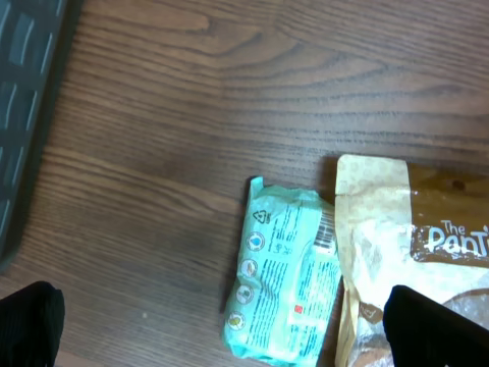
the teal packet approach depth from the gripper tips:
98 mm
measured depth of the beige bag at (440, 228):
196 mm
sideways alignment to the teal packet:
Right: 44 mm
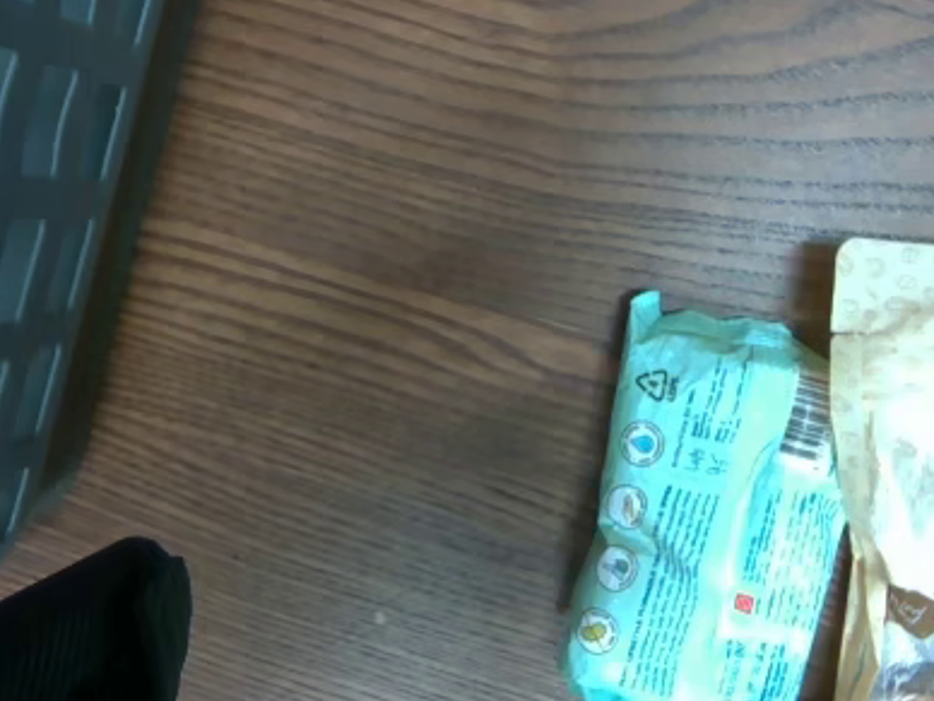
the teal packet approach depth from the gripper tips:
98 mm
sideways alignment to the teal packet:
Right: 44 mm
